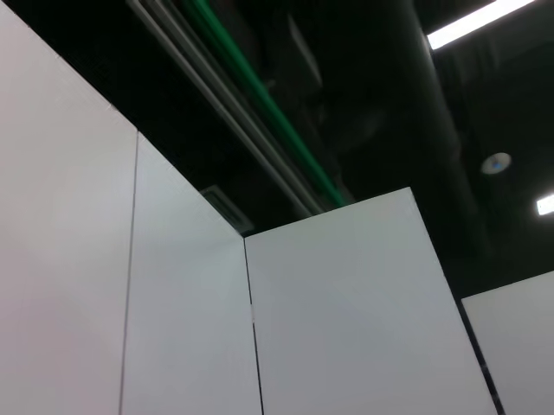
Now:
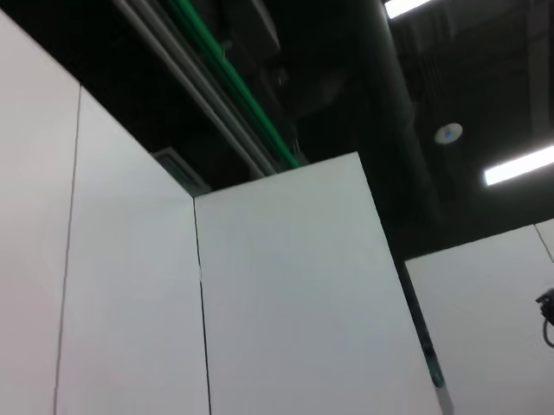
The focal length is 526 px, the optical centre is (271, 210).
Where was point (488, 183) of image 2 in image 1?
[540, 214]
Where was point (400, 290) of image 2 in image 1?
[463, 334]
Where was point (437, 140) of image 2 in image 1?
[484, 170]
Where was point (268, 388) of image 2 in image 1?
out of view
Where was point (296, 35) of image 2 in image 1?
[337, 72]
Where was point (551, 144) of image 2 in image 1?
out of view
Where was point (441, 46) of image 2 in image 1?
[486, 76]
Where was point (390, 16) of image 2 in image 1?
[433, 48]
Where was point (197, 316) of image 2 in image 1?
[250, 359]
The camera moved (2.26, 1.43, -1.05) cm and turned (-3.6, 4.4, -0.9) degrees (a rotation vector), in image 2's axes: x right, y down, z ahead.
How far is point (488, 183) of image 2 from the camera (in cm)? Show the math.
In image 1: (540, 214)
Lens distortion: small
With the camera's turn undone = (540, 214) rotated by (3.6, -4.4, 0.9) degrees = (491, 185)
Shift in x = 491 − 488 = 3 px, too small to triangulate
Depth ≈ 480.7 cm
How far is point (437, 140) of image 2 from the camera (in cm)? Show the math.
In image 1: (484, 170)
Lens distortion: small
With the camera's turn undone = (484, 170) rotated by (3.6, -4.4, 0.9) degrees = (440, 141)
Shift in x = 440 − 437 = 3 px, too small to triangulate
Depth ≈ 454.2 cm
